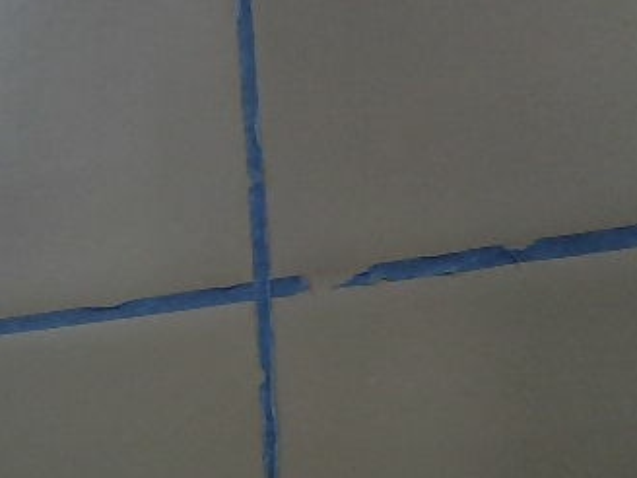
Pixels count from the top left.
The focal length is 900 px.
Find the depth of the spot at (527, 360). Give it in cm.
Looks like 41.2 centimetres.
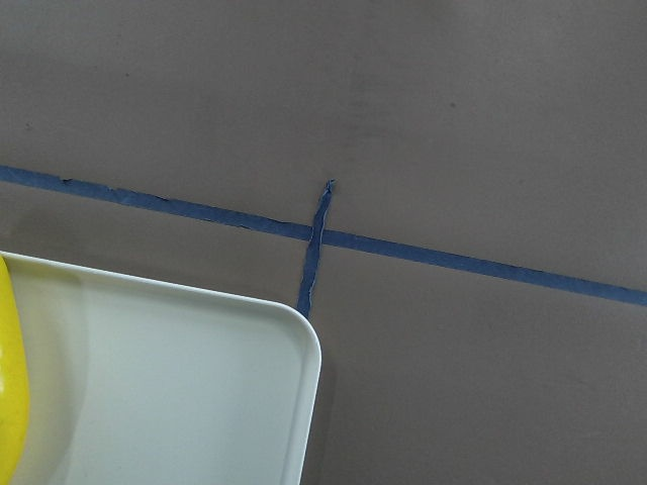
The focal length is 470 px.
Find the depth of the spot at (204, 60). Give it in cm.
Looks like 32.2 centimetres.
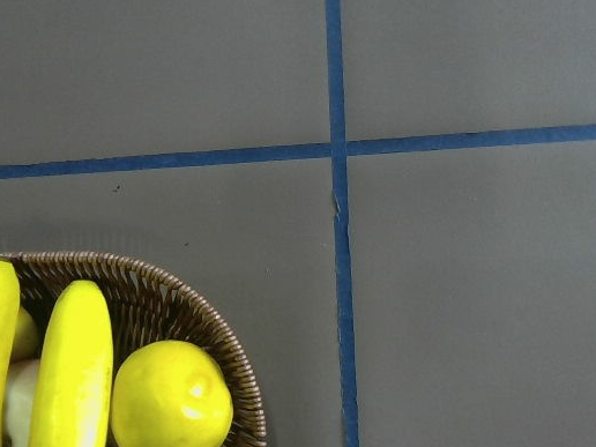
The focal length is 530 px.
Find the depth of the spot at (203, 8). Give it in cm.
Looks like 38.3 centimetres.
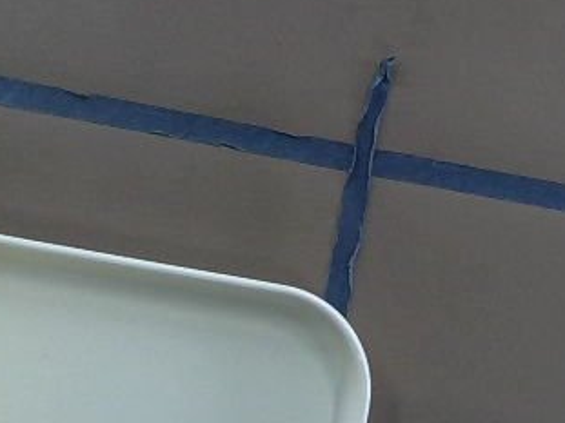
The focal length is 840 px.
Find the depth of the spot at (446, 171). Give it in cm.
Looks like 30.0 centimetres.
